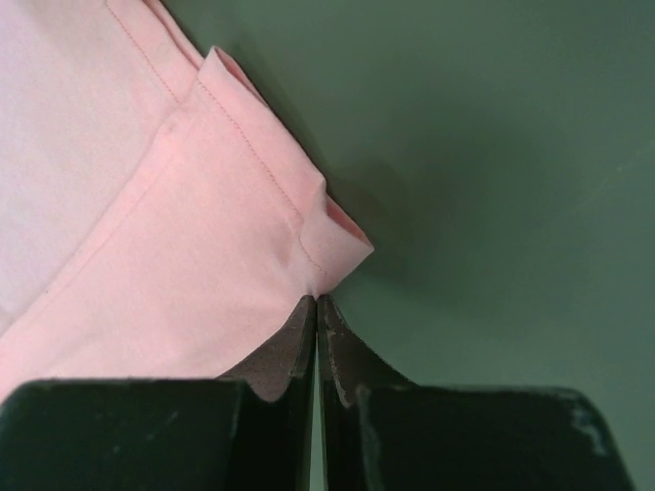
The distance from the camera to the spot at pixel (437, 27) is 5 in.
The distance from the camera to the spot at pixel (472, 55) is 5 in.
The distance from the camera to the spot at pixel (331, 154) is 6 in.
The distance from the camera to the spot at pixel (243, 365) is 3 in.
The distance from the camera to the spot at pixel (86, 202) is 9 in.
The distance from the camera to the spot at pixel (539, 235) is 5 in.
